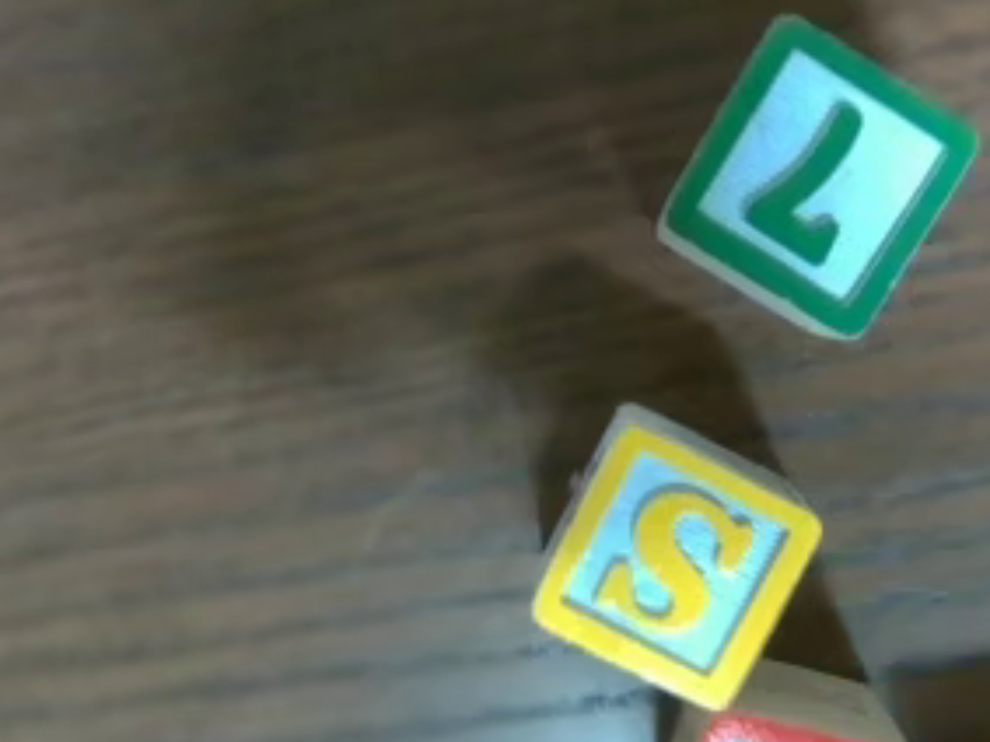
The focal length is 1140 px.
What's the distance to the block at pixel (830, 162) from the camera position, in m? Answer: 0.140m
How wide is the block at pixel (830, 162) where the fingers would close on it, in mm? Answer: 30mm
